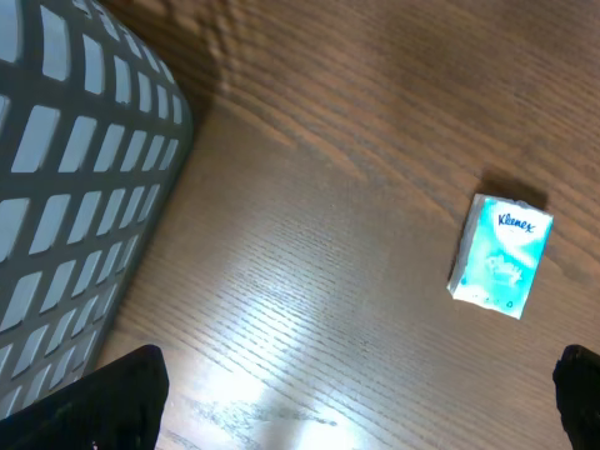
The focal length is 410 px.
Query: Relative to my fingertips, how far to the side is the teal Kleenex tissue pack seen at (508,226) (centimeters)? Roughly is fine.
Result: 10 right
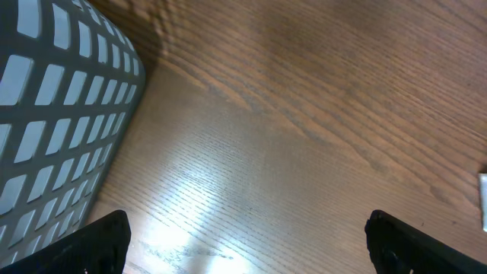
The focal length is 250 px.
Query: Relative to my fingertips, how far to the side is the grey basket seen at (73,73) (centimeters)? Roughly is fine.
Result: 11 left
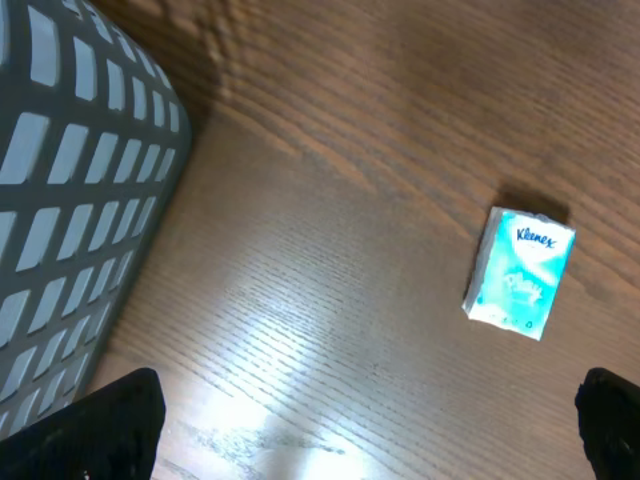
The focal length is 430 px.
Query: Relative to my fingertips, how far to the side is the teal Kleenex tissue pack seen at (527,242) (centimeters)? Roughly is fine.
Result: 10 right
